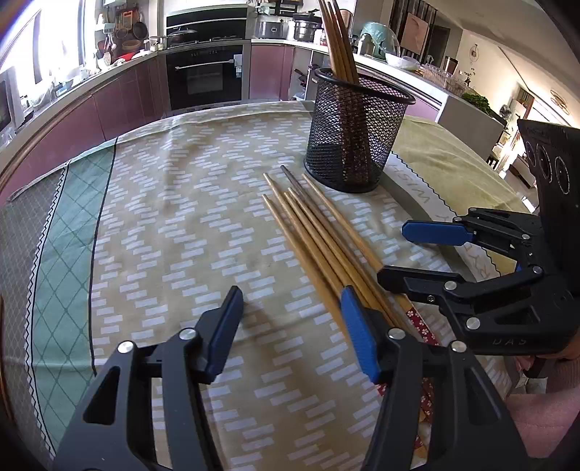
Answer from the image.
| range to the spot at (320,372) | 4.0 inches. |
| direct distance the spot at (394,289)–the counter at (428,86) | 30.7 inches. |
| the spot at (246,148) depth from viewpoint | 8.8 inches. |
| the counter at (428,86) or the spot at (179,59) farther away | The spot at (179,59). |
| the spot at (185,376) depth value | 2.1 inches. |
| 3D dist the spot at (179,59) to the spot at (402,231) | 90.6 inches. |
| which nearer the spot at (224,404) vs the spot at (402,231) | The spot at (224,404). |
